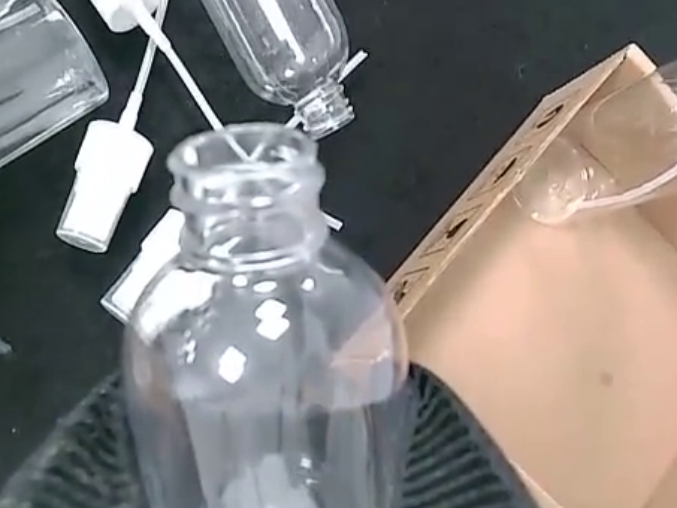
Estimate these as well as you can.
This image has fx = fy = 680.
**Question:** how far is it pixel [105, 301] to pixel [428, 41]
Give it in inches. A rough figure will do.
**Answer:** 7 in

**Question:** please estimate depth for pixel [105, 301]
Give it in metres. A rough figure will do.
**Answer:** 0.24 m

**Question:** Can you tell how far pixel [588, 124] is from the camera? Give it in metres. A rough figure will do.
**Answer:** 0.29 m

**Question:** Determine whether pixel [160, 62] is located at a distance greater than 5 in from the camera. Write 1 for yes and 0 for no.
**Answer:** 1

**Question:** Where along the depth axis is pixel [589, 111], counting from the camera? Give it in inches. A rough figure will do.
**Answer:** 11 in

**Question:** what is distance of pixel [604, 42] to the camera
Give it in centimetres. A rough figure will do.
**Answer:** 32 cm

